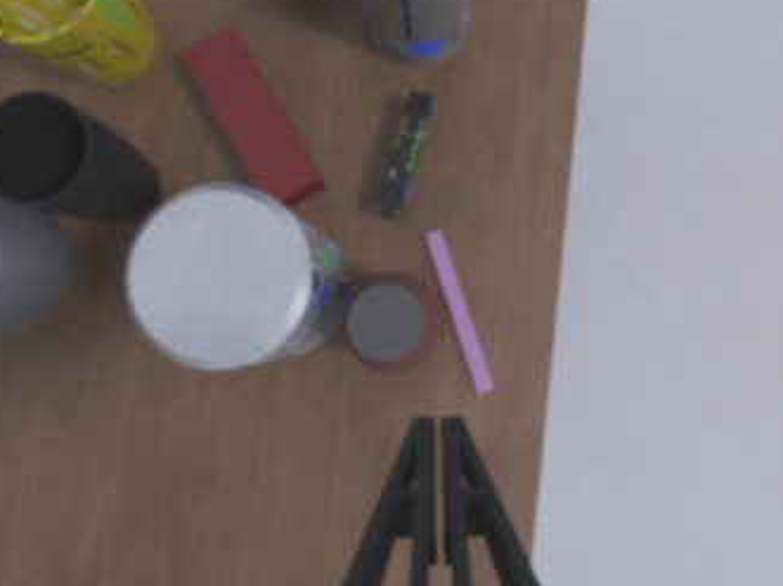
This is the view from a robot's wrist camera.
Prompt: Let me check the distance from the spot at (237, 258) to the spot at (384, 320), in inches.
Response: 2.4

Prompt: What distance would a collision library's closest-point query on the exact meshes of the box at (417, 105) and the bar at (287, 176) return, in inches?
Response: 1.3

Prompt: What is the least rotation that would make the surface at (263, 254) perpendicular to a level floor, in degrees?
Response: 90

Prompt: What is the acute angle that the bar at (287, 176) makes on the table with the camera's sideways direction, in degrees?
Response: 60

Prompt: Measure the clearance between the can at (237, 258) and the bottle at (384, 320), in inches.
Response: 0.3

